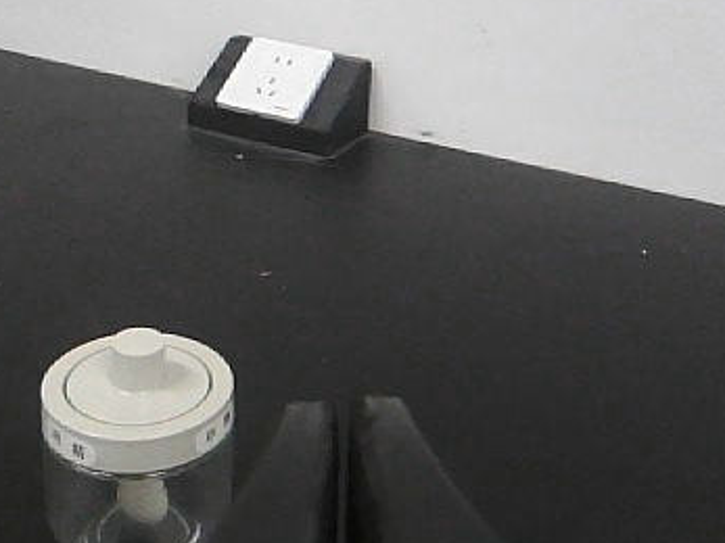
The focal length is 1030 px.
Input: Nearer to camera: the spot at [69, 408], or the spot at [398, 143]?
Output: The spot at [69, 408]
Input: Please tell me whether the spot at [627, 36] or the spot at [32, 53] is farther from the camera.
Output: The spot at [32, 53]
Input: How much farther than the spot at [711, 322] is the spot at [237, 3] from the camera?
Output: ~28.6 centimeters
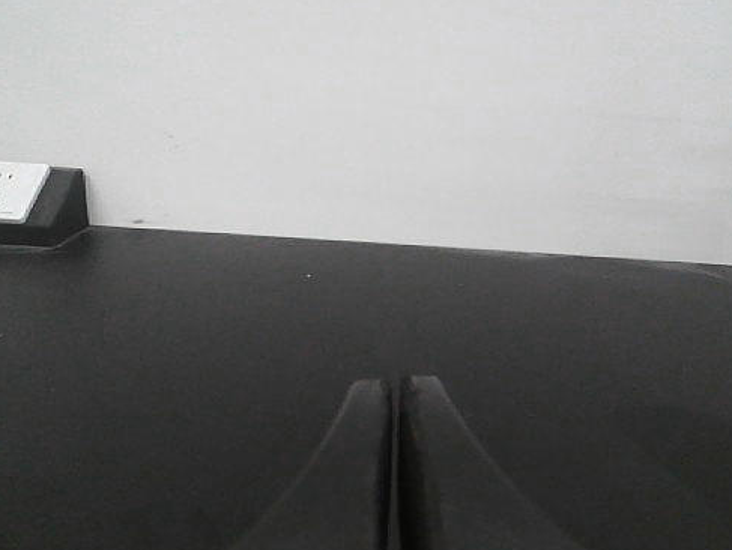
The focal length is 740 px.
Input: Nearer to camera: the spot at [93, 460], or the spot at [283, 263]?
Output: The spot at [93, 460]
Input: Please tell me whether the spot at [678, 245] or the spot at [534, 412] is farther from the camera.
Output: The spot at [678, 245]
